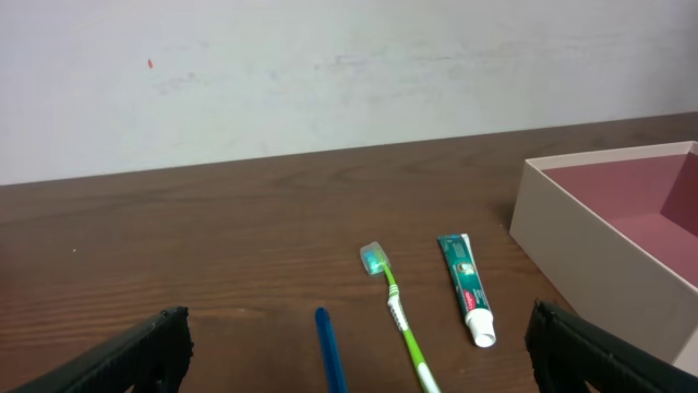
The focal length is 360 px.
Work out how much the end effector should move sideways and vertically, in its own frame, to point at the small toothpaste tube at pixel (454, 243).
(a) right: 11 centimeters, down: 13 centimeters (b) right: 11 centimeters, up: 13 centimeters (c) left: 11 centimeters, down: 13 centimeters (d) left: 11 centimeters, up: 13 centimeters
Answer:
(a) right: 11 centimeters, down: 13 centimeters
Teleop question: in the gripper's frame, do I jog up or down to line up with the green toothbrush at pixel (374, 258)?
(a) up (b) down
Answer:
(b) down
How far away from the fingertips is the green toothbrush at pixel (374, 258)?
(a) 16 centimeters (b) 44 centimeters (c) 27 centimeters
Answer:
(c) 27 centimeters
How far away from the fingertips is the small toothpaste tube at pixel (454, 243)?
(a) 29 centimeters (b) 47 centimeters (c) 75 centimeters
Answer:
(a) 29 centimeters
